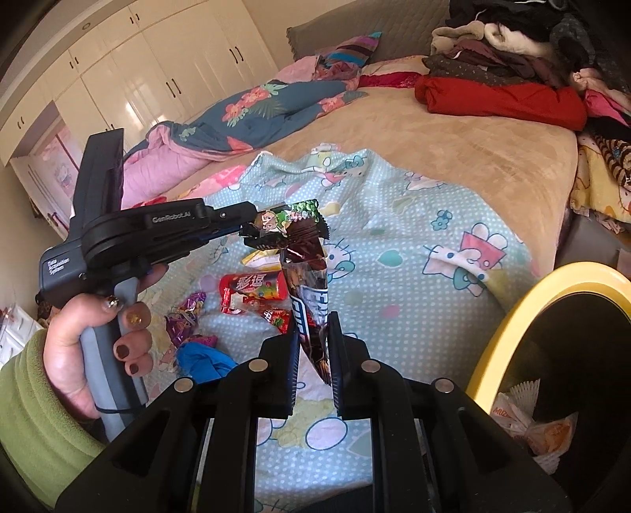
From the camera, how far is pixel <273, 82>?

30.2 inches

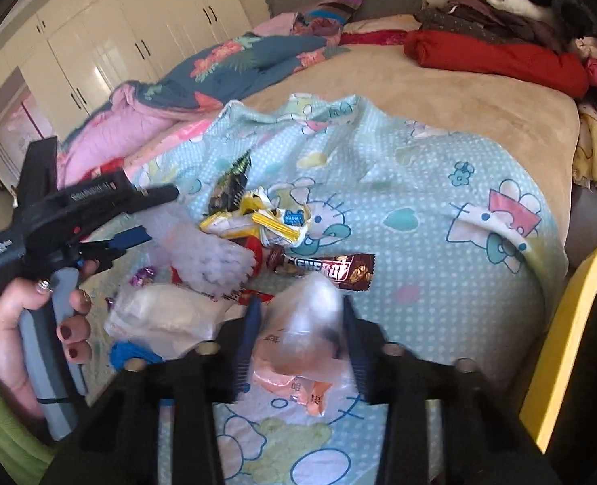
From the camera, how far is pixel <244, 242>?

8.1 inches

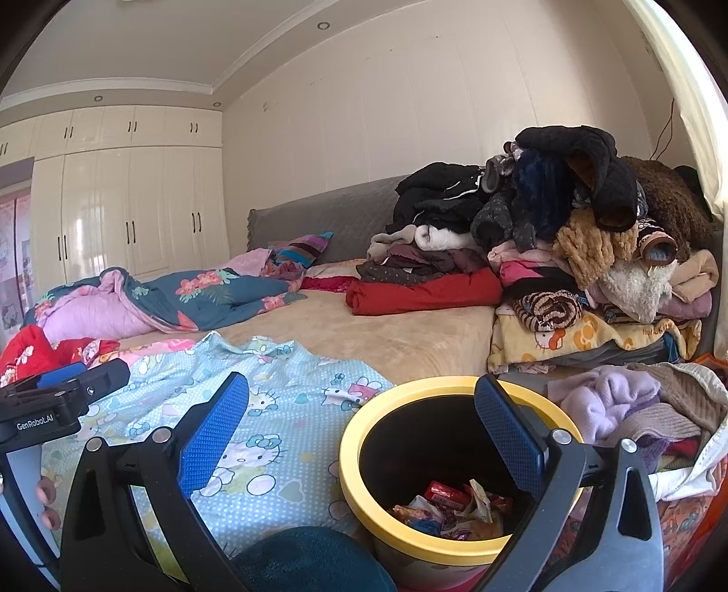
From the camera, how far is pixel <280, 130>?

87.1 inches

